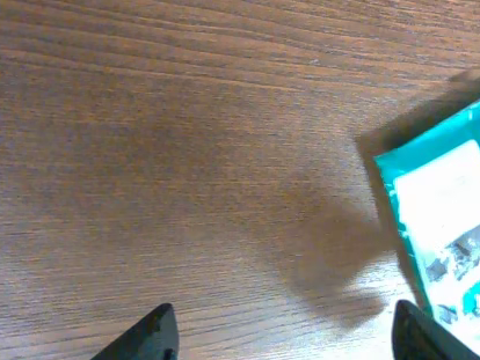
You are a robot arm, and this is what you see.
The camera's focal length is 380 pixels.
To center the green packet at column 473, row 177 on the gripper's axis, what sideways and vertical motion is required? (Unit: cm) It's 12.1 centimetres right and 2.7 centimetres down in the gripper's frame.
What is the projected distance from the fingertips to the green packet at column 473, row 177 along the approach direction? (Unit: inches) Roughly 5.9 inches ahead of the tips.
